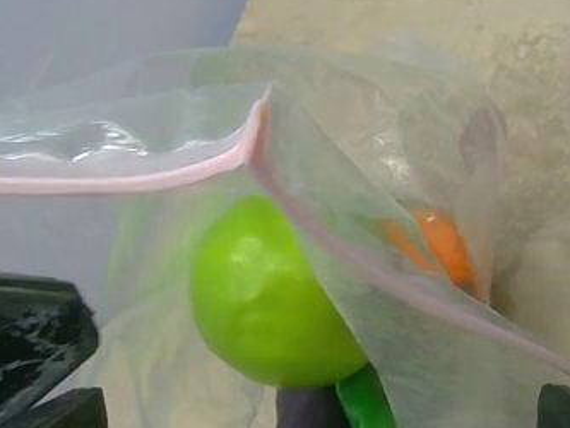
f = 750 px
> I'm trying to figure out how much farther back the surface at <435, 60> is than the surface at <308, 351>. Any idea (cm)?
The surface at <435, 60> is farther from the camera than the surface at <308, 351> by 19 cm.
> I'm trying to figure out how much farther back the surface at <507, 286> is than the surface at <286, 358>. Any idea (cm)?
The surface at <507, 286> is farther from the camera than the surface at <286, 358> by 10 cm.
> I'm trying to figure out how much farther back the surface at <199, 0> is than the surface at <565, 187>. Any idea (cm)?
The surface at <199, 0> is farther from the camera than the surface at <565, 187> by 25 cm.
